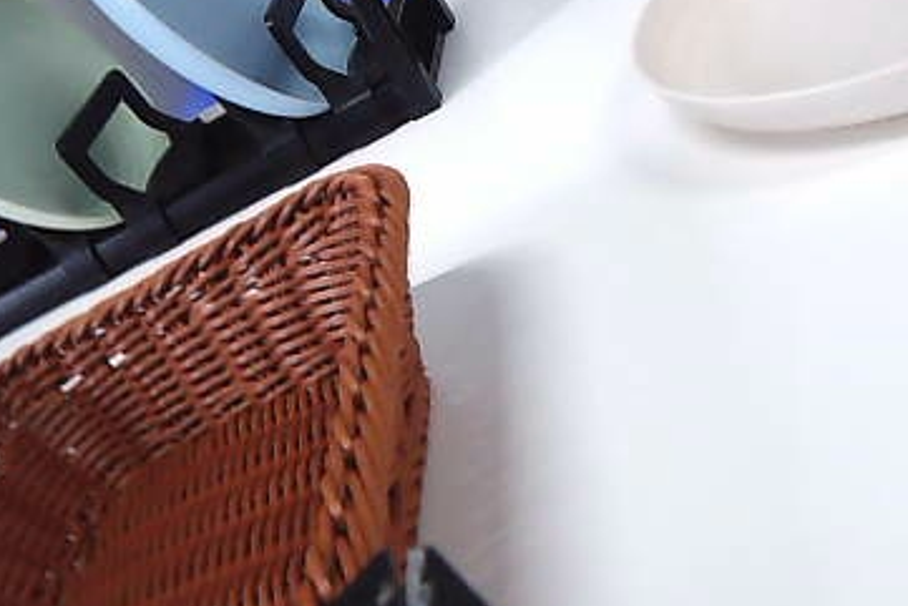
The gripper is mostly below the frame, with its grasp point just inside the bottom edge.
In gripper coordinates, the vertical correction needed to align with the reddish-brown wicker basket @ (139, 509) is 12.5 centimetres down.
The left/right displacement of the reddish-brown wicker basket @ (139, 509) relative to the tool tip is 9.6 centimetres to the left.
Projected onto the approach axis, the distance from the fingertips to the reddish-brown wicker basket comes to 24.6 centimetres.
